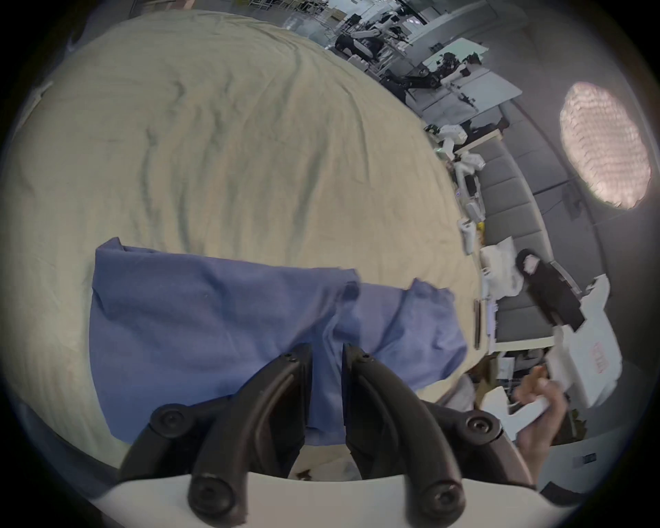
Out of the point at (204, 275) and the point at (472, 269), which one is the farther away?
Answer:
point at (472, 269)
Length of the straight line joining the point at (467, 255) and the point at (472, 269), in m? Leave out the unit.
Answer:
0.05
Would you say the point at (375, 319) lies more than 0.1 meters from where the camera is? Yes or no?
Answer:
yes
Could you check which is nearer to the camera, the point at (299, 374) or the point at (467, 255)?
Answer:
point at (299, 374)
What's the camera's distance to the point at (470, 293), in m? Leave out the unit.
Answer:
0.49
